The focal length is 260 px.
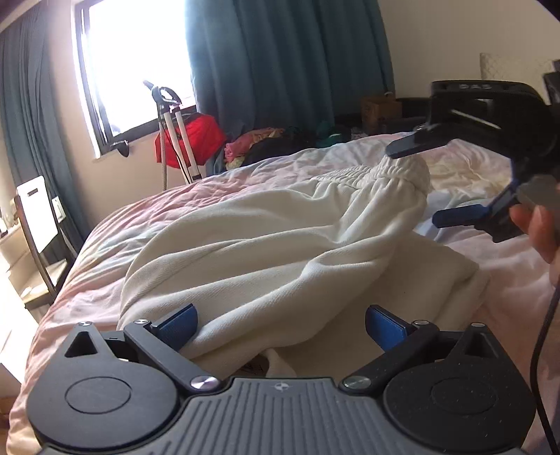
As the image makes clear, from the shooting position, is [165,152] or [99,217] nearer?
[165,152]

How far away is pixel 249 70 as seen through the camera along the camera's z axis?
143.5cm

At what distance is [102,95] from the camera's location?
1.34m

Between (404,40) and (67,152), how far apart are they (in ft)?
8.87

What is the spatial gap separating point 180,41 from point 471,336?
6.836ft

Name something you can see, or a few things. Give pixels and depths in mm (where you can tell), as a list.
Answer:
- cream garment (280, 252)
- stand (185, 138)
- ribbed cuff (403, 172)
- white chair (35, 217)
- bed (147, 217): 576 mm

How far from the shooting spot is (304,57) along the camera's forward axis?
1496 mm

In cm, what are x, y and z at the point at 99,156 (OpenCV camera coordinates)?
(-129.7, -60.7, 143.7)

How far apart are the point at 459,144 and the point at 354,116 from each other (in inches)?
49.68

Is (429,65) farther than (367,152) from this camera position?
Yes

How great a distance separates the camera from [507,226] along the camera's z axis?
5.83 inches

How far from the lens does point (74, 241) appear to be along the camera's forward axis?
146.5 centimetres

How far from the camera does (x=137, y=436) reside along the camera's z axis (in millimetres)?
37

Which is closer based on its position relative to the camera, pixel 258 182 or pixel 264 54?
pixel 258 182

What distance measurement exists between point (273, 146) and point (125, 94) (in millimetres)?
1264

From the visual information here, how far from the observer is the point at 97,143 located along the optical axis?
142.2cm

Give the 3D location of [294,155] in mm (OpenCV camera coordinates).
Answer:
(32, -267, 765)

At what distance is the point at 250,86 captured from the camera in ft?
4.86
